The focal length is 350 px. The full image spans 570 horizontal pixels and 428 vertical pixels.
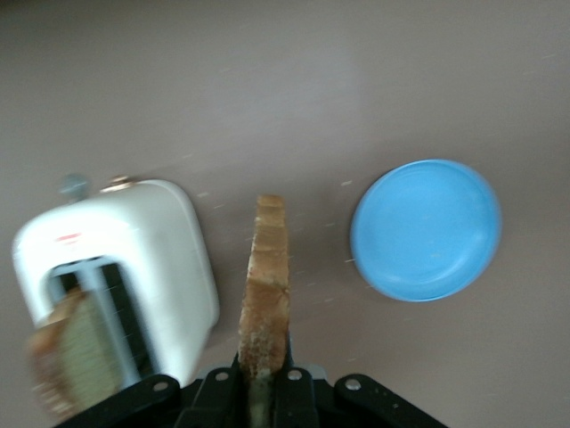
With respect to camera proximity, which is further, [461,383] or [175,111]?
[461,383]

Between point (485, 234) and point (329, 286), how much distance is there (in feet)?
0.75

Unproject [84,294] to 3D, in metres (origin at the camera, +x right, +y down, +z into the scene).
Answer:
(-0.194, 0.073, 0.326)

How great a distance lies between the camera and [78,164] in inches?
17.85

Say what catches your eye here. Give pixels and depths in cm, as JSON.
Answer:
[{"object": "slice", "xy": [268, 285], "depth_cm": 13.6}, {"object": "toaster", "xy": [169, 259], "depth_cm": 35.7}]

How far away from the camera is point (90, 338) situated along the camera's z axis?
1.049 feet

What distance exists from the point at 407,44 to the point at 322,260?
306 mm

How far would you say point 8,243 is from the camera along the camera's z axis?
472mm

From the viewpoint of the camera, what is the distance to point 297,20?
0.43 m

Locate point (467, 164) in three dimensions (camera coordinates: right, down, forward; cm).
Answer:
(24.7, -7.3, 47.3)

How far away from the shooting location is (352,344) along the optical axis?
525mm

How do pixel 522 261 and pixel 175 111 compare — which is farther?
pixel 522 261

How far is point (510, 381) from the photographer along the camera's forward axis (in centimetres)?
54.8

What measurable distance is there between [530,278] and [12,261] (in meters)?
0.75

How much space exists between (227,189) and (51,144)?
23.5 centimetres

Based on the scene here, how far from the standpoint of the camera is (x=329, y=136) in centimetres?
45.8

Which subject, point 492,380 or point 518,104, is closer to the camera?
point 518,104

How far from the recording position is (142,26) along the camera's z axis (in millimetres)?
421
